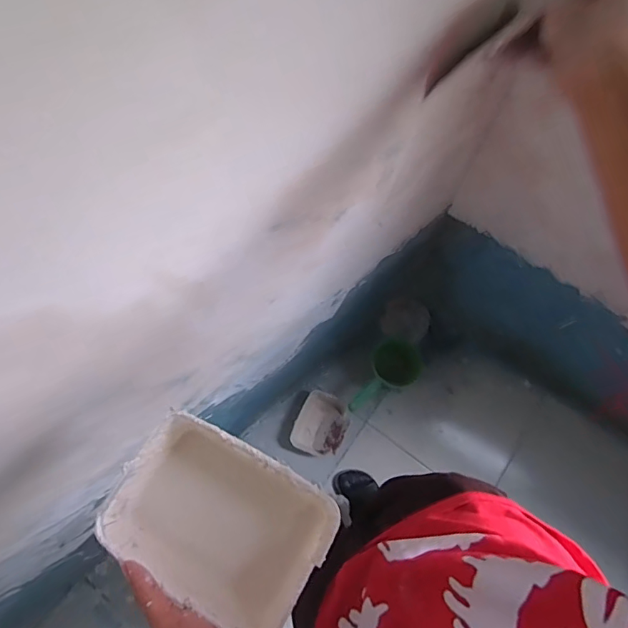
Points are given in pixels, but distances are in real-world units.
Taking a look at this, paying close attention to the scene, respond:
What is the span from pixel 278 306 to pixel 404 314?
0.771 meters

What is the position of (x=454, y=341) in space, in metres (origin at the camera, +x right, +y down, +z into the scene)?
(0.423, 0.082, 1.398)

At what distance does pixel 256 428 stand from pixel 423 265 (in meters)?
0.673

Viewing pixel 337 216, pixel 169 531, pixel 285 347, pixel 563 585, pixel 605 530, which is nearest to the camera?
pixel 563 585

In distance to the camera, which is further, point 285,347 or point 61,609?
point 61,609

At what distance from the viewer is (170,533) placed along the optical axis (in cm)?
41.2

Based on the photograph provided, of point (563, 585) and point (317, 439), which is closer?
point (563, 585)

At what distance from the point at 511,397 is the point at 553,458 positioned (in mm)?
198

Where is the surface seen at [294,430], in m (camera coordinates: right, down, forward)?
(-0.057, 0.333, 1.328)

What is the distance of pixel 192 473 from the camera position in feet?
1.449

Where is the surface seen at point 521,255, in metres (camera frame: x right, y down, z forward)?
(0.410, -0.116, 0.914)

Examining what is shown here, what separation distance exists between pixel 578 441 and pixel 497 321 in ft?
1.330

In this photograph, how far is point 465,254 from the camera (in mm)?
1056

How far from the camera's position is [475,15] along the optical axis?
1.335 ft

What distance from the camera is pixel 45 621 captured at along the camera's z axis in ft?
4.243

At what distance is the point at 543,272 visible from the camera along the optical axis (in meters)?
0.928

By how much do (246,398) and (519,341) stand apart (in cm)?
77.7

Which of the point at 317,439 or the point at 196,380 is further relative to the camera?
the point at 317,439

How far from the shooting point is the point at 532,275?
0.956 metres

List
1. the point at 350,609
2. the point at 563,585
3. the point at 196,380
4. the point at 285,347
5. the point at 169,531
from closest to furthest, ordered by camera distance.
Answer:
the point at 563,585 → the point at 169,531 → the point at 350,609 → the point at 196,380 → the point at 285,347

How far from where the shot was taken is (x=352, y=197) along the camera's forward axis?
53.5cm

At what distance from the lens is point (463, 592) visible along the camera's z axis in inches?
14.01

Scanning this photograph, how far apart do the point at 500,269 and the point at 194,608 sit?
89.6 centimetres
